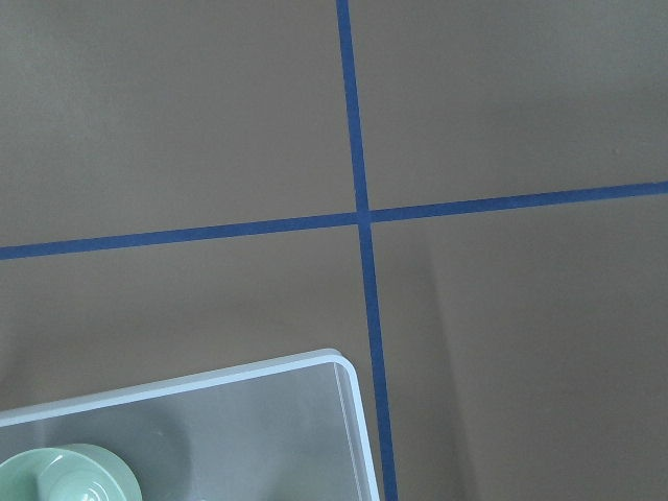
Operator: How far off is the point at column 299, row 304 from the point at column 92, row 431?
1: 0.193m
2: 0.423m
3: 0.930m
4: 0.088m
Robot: 1
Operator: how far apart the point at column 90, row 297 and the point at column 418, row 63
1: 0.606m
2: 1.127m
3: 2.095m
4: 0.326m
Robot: 4
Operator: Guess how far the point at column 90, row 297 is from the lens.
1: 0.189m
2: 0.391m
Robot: 2
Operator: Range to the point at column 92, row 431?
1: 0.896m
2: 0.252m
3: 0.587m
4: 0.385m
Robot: 4
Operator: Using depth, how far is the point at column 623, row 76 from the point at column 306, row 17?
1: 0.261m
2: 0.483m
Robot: 1
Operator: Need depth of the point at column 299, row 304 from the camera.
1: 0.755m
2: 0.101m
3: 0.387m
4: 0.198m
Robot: 3
